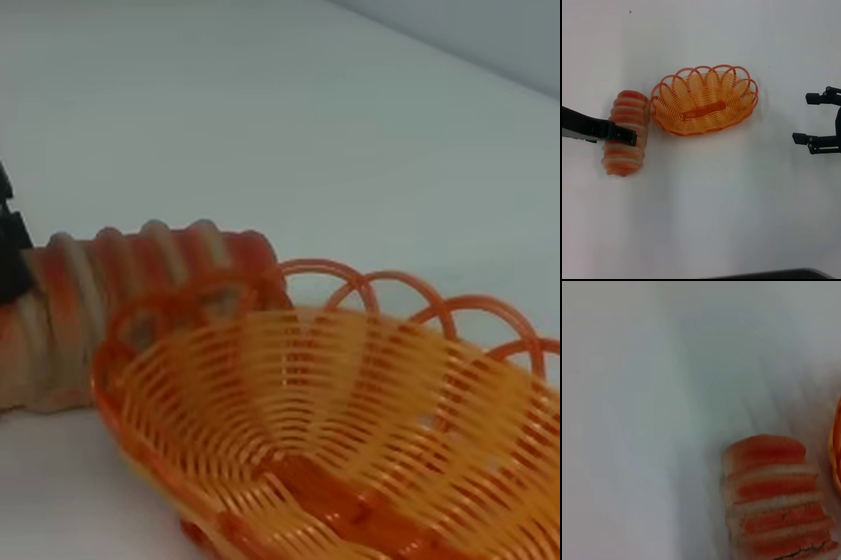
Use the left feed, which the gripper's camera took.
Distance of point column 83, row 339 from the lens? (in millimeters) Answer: The depth is 382 mm.
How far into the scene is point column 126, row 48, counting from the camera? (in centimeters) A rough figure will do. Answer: I'd say 76 cm.
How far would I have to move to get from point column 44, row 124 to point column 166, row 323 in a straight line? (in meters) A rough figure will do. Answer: It comes to 0.29 m.
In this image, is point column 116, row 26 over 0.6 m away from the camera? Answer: yes
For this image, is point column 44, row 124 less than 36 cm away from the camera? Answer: no
